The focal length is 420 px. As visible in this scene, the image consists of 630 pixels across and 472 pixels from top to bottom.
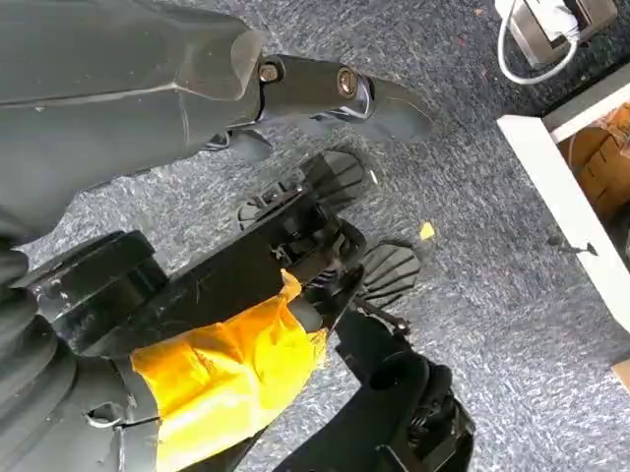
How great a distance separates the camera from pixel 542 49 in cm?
61.9

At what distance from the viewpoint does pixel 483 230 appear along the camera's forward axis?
727 millimetres

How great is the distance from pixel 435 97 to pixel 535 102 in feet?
0.507

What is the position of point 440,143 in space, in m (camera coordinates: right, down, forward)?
(0.207, -0.153, 0.691)

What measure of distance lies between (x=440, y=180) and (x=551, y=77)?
0.225m

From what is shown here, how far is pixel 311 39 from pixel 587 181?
1.604 ft

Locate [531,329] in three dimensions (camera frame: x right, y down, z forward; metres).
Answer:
(0.402, 0.175, 0.773)

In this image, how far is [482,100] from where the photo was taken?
661 millimetres

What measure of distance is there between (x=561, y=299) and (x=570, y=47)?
1.381 feet

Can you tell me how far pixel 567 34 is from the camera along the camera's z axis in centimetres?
59.6

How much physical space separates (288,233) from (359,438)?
16.7 centimetres

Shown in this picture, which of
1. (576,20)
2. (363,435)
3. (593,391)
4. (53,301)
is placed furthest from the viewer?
(593,391)

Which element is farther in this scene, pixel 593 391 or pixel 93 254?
pixel 593 391

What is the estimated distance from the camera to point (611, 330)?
0.753m

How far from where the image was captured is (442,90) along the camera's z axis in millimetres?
665

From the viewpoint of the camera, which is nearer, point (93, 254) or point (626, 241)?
point (93, 254)

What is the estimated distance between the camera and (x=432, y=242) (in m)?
0.747

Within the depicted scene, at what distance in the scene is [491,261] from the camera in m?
0.742

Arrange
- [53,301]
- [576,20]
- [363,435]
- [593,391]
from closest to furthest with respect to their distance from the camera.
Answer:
[53,301]
[363,435]
[576,20]
[593,391]

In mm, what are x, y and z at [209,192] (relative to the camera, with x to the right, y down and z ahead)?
(-195, -81, 784)

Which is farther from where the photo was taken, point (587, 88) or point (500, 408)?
point (500, 408)

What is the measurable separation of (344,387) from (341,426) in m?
0.561

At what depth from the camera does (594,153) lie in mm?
636
